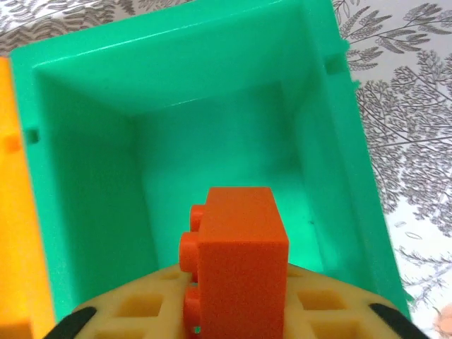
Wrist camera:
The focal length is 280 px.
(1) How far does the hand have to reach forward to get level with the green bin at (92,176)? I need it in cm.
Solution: 4.1 cm
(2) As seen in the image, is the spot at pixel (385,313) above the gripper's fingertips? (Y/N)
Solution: N
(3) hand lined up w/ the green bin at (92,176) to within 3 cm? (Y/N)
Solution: N
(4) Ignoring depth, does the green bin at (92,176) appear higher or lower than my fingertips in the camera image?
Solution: higher
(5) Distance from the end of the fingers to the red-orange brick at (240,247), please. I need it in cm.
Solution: 4.2 cm
